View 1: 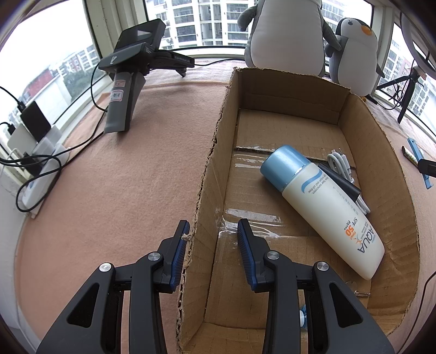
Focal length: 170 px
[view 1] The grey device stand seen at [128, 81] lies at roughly 0.188 metres from the camera.
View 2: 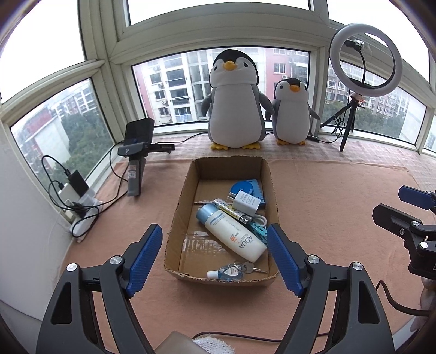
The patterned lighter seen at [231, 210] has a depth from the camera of 0.313 metres.
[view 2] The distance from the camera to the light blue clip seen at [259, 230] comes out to 0.278 metres.
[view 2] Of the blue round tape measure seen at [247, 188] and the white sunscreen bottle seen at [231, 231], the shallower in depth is the white sunscreen bottle.
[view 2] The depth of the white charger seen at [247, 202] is 0.303 metres.
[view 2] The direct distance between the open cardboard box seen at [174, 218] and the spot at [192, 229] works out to 0.061 metres.
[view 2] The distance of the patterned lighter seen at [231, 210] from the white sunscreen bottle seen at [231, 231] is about 0.049 metres.
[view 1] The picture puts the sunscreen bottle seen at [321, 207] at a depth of 0.105 metres.
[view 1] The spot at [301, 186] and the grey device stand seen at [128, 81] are 0.252 metres apart.
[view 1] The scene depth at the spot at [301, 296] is 0.093 metres.
